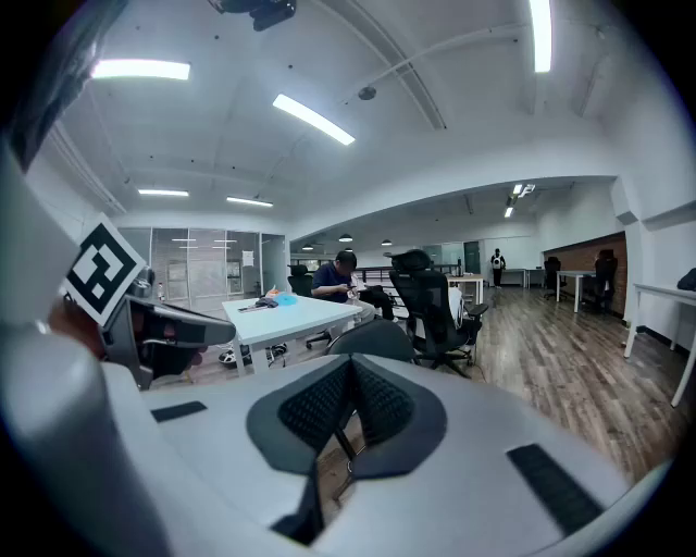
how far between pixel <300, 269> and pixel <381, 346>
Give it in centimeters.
188.4 cm
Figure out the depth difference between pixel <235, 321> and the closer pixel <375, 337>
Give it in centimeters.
12.0 cm
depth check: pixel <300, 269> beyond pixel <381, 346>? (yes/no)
Yes
